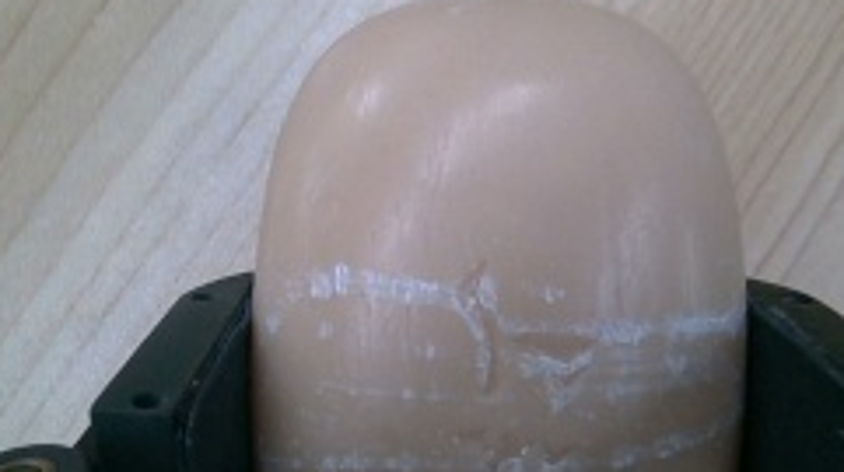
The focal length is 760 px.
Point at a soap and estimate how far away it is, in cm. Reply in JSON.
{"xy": [499, 277], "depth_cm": 6.8}
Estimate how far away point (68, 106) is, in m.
0.12
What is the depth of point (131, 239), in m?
0.12
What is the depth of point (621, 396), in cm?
7.0
